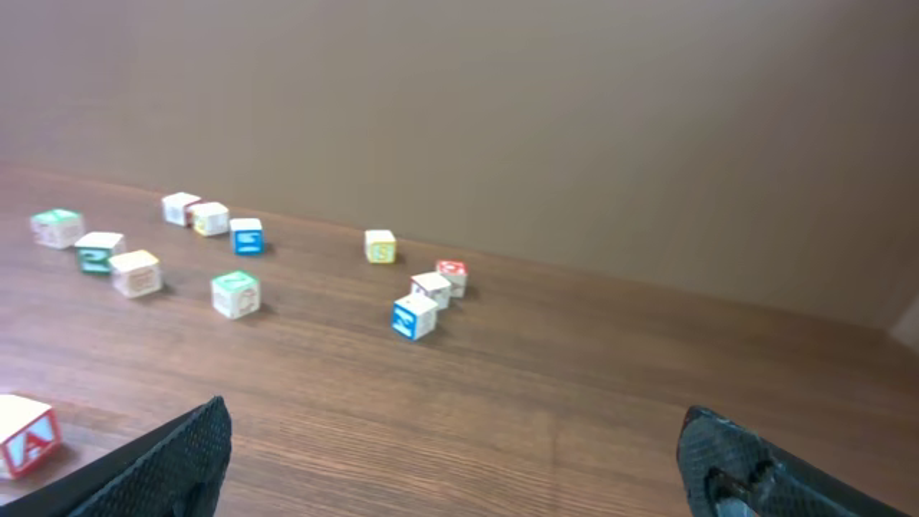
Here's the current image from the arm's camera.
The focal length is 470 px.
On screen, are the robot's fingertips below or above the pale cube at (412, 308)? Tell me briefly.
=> In the camera image, the robot's fingertips are below the pale cube at (412, 308).
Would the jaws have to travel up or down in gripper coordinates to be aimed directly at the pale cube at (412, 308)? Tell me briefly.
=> Shift down.
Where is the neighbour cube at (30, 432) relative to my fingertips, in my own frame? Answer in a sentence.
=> To touch the neighbour cube at (30, 432), the robot must shift its gripper 239 mm to the left, 127 mm down and 122 mm forward.
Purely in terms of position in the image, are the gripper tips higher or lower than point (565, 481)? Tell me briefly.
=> In the image, the gripper tips appear higher than point (565, 481).
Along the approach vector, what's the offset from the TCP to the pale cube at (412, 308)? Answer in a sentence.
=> The along-axis distance from the fingertips to the pale cube at (412, 308) works out to 303 mm.
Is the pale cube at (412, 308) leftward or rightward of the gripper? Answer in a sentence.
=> Relative to the end effector, the pale cube at (412, 308) falls on the left.
